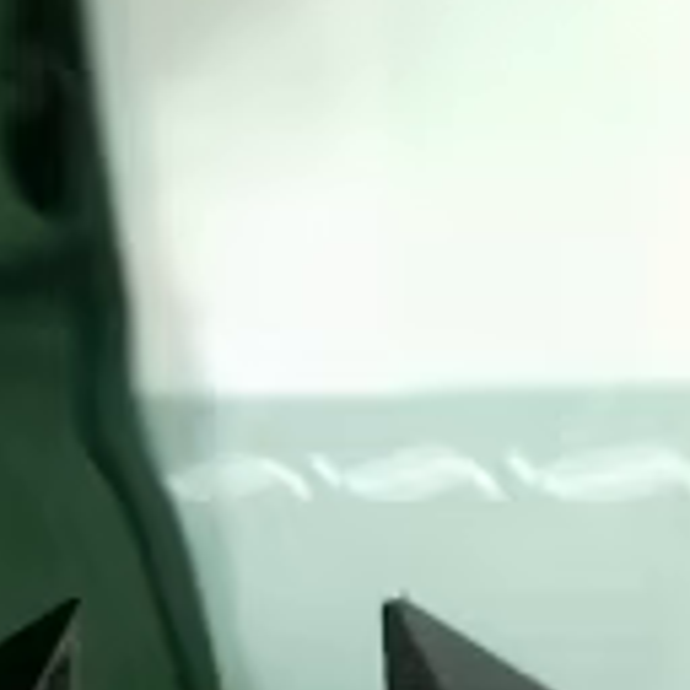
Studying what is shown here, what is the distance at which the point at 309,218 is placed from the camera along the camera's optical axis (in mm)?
226

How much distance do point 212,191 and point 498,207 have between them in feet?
0.169

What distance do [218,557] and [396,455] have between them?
0.050 meters

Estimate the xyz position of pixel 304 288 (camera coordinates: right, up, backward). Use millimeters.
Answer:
(-8, 11, -234)

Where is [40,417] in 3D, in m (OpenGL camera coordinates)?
(-0.065, -0.015, -0.257)

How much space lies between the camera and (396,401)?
0.242m

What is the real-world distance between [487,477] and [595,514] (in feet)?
0.072

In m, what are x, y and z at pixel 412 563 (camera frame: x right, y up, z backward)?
(0.014, -0.046, -0.259)

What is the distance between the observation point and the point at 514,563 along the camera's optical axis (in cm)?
25.4

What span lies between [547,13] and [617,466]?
8.6 centimetres

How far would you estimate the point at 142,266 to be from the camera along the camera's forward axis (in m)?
0.237

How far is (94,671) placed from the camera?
0.941ft

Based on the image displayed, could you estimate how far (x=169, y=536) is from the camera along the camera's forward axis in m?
0.267

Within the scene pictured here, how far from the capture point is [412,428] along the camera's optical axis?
0.244 metres

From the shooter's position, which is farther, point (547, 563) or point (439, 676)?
point (547, 563)

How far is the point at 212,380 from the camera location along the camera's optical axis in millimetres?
247

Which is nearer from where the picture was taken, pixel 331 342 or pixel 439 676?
pixel 439 676

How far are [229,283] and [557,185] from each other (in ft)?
0.208

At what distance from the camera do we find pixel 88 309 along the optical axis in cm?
24.3

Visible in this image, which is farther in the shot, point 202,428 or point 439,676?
point 202,428

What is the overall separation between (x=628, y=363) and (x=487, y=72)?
59 millimetres
